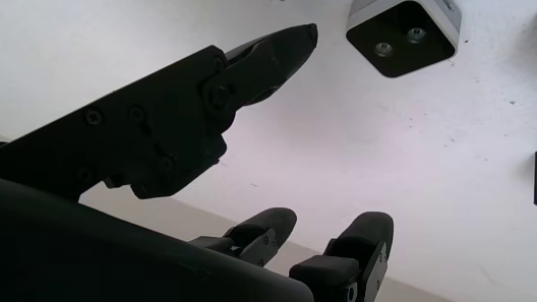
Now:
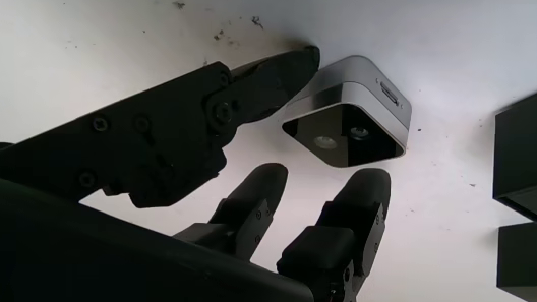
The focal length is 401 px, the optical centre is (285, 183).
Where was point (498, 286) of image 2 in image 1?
[536, 203]
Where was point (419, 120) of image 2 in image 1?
[467, 30]
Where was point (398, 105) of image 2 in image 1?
[450, 9]
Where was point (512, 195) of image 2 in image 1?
out of view
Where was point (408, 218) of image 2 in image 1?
[447, 149]
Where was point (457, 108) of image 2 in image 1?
[503, 12]
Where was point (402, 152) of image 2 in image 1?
[453, 52]
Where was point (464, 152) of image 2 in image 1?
[506, 63]
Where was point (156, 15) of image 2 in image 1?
out of view
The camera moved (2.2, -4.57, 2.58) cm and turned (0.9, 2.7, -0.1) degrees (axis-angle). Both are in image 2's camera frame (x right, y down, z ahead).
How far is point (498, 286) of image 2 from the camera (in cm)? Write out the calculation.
Match in image 1: (536, 203)
Lens distortion: small
Without the rotation = (536, 203) rotated by (-0.9, -2.7, 0.1) degrees = (511, 209)
Parallax in y = 209 − 286 = -77 px
Pixels from centre = 209 − 183 = 26 px
Depth = (focal length × move down − pixels from centre × move ahead) ÷ parallax = (401 × (-4.57) − 26 × 2.58) ÷ (-77) = (-1832.57 − 67.08) ÷ (-77) = -1899.65 ÷ (-77) = 24.7 cm
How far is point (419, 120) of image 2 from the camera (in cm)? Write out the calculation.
Match in image 1: (467, 30)
Lens distortion: small
Without the rotation = (467, 30) rotated by (-0.9, -2.7, 0.1) degrees = (444, 40)
Parallax in y = 40 − 120 = -80 px
Pixels from centre = 40 − 183 = -143 px
Depth = (focal length × move down − pixels from centre × move ahead) ÷ parallax = (401 × (-4.57) − (-143) × 2.58) ÷ (-80) = (-1832.57 − (-368.94)) ÷ (-80) = -1463.63 ÷ (-80) = 18.3 cm
